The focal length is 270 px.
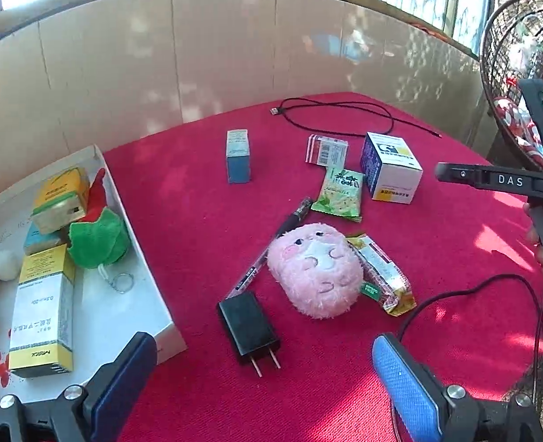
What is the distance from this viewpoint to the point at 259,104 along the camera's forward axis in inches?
20.25

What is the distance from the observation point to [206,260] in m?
0.225

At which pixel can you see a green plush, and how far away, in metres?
(99, 239), 0.186 metres

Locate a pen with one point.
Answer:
[252,272]

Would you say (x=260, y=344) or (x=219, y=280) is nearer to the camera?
(x=260, y=344)

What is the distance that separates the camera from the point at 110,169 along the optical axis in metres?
0.333

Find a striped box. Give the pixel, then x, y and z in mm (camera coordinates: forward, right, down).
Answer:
[328, 150], at (319, 68, -86)

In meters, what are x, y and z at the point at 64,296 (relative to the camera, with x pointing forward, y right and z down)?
(0.168, -0.167, 0.055)

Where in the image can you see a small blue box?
[239,154]

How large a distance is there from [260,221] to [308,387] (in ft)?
0.514

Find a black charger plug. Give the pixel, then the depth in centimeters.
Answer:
(250, 330), 16.1 centimeters

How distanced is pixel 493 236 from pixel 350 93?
484 millimetres

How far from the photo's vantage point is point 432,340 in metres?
0.173

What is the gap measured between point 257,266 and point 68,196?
17.4 cm

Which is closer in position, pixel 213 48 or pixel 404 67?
pixel 213 48

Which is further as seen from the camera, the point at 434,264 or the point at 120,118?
the point at 120,118

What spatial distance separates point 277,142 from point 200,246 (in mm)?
213

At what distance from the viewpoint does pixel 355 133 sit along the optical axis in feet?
1.401

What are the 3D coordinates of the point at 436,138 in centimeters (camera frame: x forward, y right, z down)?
(46.0, 32.8, -17.4)

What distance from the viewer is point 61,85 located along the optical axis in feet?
0.868

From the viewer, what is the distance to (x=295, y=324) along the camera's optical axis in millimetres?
185

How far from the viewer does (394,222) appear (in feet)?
0.889

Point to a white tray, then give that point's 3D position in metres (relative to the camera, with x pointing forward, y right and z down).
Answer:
[143,310], at (0.184, -0.097, 0.066)
